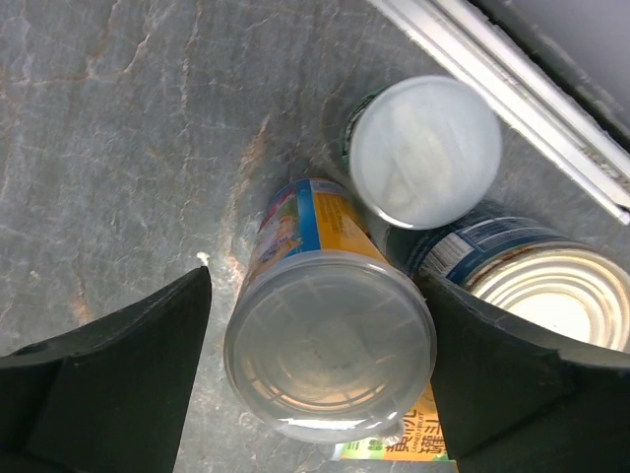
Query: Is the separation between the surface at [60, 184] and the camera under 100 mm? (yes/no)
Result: No
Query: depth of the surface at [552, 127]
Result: 284 mm
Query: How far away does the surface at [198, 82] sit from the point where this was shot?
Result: 221 mm
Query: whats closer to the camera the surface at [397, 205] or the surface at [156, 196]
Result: The surface at [397, 205]
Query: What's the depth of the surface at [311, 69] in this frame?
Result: 222 mm
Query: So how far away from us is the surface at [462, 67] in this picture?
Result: 265 mm
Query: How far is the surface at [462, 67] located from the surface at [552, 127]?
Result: 86 mm
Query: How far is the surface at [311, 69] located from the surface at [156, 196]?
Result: 123 mm
